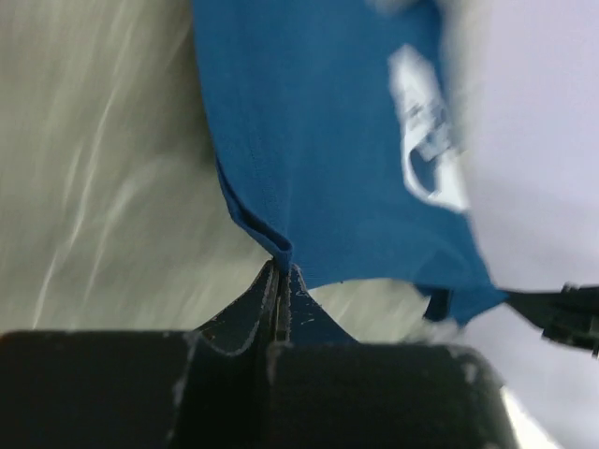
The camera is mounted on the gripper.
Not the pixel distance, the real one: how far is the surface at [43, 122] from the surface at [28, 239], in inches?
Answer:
Roughly 3 in in a straight line.
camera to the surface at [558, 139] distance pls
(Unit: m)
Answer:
Depth: 0.69 m.
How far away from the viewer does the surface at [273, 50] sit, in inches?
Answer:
Looks like 14 in.
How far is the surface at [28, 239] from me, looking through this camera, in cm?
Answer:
Around 25 cm.
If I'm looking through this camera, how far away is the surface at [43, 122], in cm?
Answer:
25 cm or so.
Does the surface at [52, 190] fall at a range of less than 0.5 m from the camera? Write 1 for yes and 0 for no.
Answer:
1
